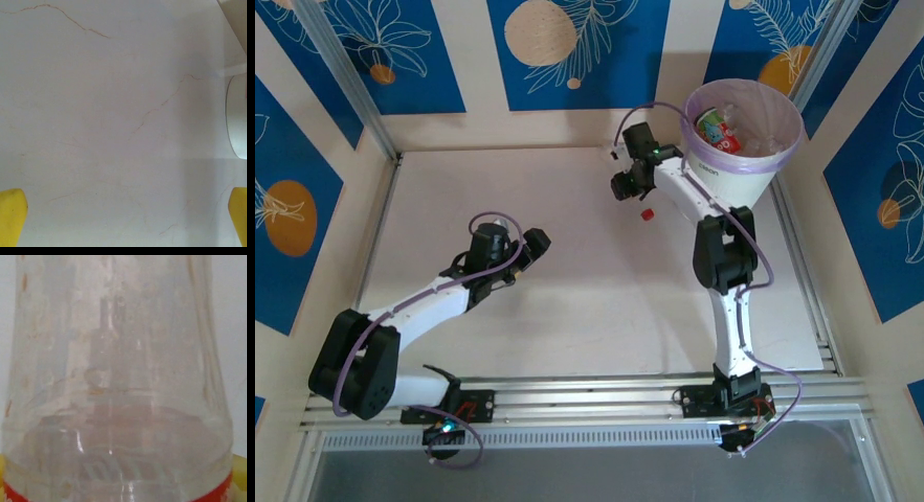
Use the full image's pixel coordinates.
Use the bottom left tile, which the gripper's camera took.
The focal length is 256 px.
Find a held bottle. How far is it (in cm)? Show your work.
Pixel: (117, 370)
Edges: (12, 364), (218, 364)
Span in the image = 218 - 12 = 206 px
Actual span ~ 16.0 cm
Depth = focal length * actual span / span in the image = 256 * 16.0 / 206 = 19.9 cm
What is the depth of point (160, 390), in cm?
20.3
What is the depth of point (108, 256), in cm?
20.1
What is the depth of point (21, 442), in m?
0.185
